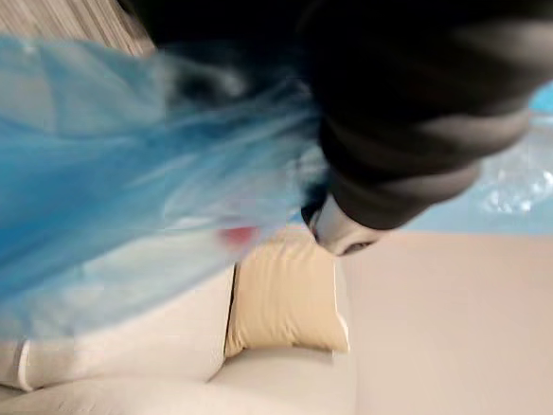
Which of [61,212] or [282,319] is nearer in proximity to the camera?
[61,212]

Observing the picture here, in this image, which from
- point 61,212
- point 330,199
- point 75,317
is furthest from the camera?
point 75,317

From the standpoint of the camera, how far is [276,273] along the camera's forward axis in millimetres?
840

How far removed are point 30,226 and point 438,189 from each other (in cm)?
14.5

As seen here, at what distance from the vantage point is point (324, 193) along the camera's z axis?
0.095 metres

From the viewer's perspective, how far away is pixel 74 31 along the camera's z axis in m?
0.944

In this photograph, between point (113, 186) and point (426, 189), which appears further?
point (113, 186)

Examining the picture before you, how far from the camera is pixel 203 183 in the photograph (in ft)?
0.326

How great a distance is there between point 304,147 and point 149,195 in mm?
56

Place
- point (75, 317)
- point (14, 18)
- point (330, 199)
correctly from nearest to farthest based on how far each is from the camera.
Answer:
point (330, 199)
point (75, 317)
point (14, 18)

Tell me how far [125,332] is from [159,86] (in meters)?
0.487

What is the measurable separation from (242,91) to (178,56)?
18mm

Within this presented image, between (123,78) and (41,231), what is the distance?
76 millimetres

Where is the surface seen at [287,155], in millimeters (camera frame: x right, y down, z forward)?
(4, -16, 90)

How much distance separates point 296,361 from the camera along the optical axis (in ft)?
2.584

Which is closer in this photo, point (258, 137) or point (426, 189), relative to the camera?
point (426, 189)

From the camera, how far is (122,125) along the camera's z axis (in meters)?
0.097

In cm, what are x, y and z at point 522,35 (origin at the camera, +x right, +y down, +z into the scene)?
(3.4, -2.4, 3.9)

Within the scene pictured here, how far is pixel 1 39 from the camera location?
116 millimetres

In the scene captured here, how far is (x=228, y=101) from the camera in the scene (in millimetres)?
83

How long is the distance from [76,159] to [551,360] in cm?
117.7

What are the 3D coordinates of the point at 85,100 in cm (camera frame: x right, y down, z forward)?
(-5.9, -3.3, 9.6)

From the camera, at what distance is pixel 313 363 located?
0.790 metres
